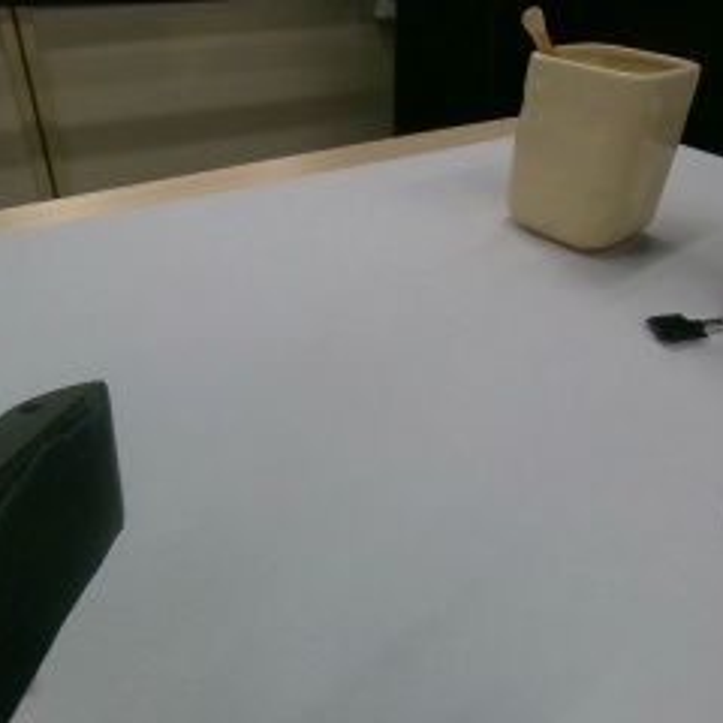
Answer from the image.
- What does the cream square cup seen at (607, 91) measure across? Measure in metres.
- 0.10 metres
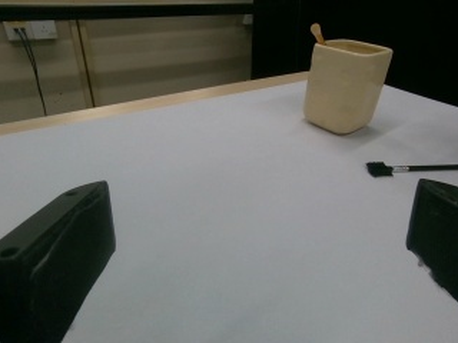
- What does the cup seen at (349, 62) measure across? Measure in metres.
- 0.10 metres
